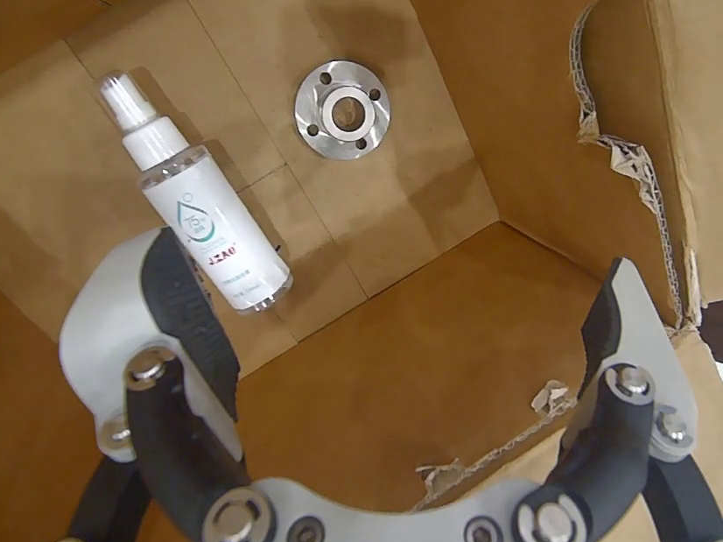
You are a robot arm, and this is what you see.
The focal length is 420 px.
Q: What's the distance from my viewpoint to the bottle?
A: Roughly 0.199 m.
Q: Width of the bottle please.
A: It measures about 0.036 m.
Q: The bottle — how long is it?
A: Best guess, 0.141 m.
